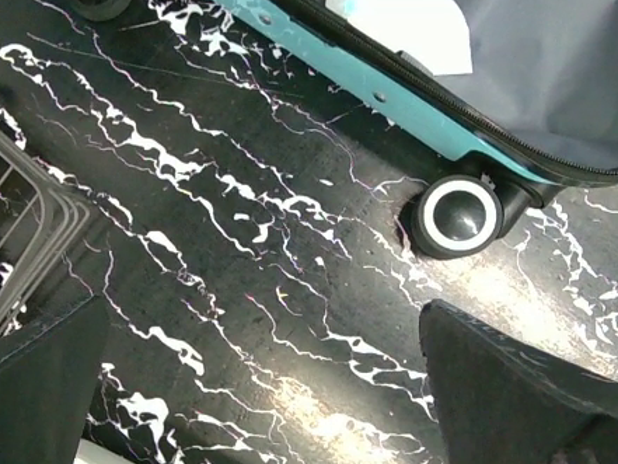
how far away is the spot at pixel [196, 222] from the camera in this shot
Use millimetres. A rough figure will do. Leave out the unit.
415
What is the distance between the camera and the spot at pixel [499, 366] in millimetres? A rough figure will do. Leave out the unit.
102
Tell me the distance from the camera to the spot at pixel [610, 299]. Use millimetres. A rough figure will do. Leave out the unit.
409
